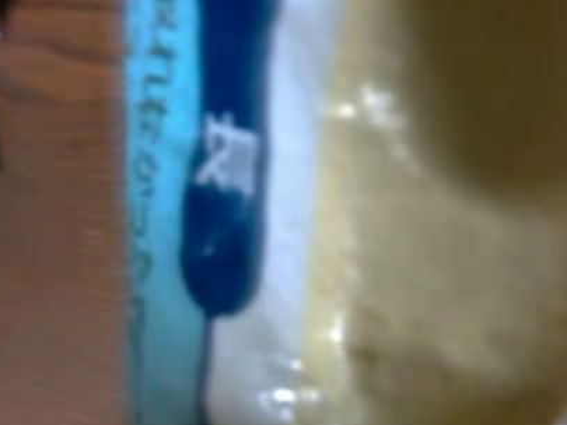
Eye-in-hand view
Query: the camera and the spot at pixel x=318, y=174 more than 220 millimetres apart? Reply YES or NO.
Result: NO
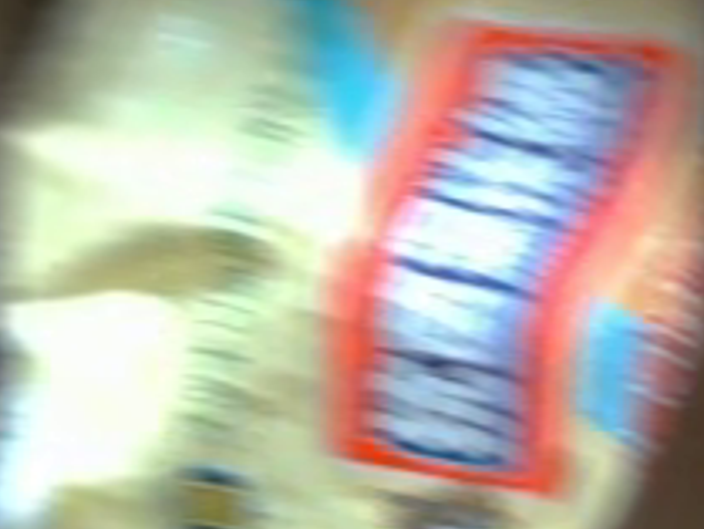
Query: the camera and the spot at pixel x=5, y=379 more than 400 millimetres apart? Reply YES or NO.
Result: NO
